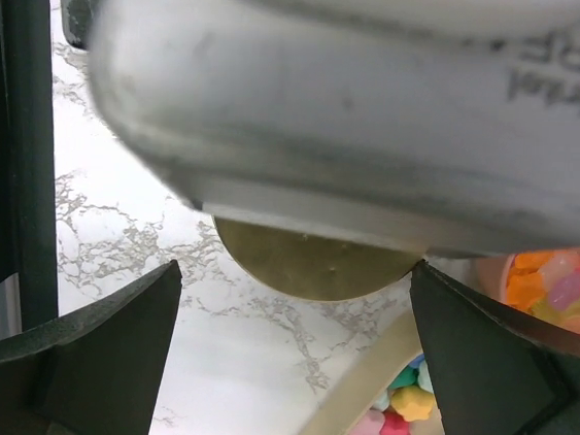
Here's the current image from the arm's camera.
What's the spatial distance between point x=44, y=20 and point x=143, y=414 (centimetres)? 19.4cm.
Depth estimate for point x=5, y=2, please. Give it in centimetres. 20.6cm.
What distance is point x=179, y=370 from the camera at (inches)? 9.8in.
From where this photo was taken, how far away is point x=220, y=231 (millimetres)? 141mm.
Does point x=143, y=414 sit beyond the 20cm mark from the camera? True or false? False.
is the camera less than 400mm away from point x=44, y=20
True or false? True.
